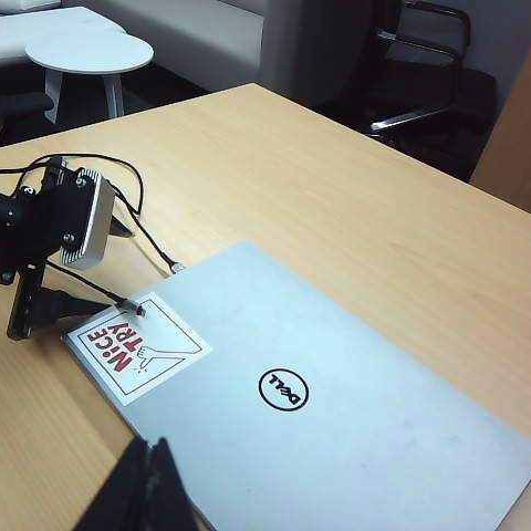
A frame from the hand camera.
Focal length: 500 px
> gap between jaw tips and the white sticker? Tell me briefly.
Distance from the claw tips to the white sticker is estimated at 0.330 m.
